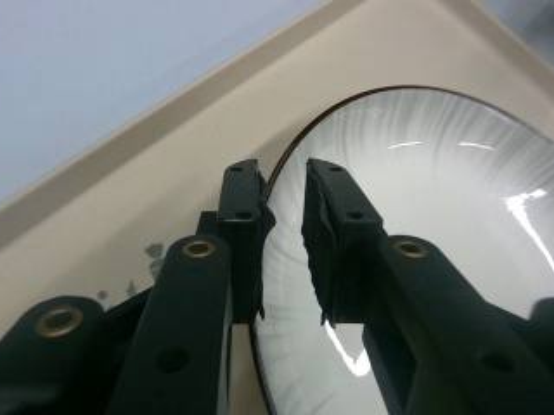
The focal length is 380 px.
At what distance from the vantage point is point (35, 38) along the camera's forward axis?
0.154 m

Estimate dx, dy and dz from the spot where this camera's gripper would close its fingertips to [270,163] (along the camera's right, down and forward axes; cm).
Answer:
(-0.2, -1.5, 5.8)

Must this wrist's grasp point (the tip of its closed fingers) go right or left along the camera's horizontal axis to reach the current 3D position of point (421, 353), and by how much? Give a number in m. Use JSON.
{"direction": "right", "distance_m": 0.022}

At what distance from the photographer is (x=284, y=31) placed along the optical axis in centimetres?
18.4

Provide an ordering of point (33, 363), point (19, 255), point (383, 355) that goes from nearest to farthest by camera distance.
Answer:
point (33, 363)
point (383, 355)
point (19, 255)

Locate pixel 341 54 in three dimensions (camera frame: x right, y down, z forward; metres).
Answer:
(0.035, -0.084, 0.208)

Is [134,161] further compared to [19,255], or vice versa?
[134,161]

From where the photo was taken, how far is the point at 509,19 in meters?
0.285

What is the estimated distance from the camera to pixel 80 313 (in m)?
0.059

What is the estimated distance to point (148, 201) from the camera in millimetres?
141

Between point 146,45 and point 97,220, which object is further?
point 146,45

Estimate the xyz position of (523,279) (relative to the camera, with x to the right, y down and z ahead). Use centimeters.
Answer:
(11.5, 3.4, 18.1)

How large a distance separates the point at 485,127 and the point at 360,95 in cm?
7.3

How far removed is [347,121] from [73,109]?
110mm

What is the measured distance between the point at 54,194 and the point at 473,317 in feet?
0.416

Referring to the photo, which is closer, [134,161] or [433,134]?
[134,161]

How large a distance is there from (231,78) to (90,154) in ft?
0.236

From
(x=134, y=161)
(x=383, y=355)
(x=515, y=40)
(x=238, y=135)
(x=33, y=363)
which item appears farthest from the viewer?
(x=515, y=40)

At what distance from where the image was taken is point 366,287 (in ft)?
0.262

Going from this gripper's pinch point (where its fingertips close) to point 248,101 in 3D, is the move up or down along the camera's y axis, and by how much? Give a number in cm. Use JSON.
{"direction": "up", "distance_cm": 4.5}

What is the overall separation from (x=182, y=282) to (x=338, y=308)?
38mm

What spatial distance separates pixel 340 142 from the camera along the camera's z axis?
0.152 m

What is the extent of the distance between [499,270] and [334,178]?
124mm

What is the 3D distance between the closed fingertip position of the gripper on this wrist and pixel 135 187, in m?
0.063

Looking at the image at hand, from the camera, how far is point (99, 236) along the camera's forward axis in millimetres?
130

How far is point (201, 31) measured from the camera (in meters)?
0.185

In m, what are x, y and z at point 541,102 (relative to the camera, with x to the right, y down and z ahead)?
(0.168, -0.067, 0.248)
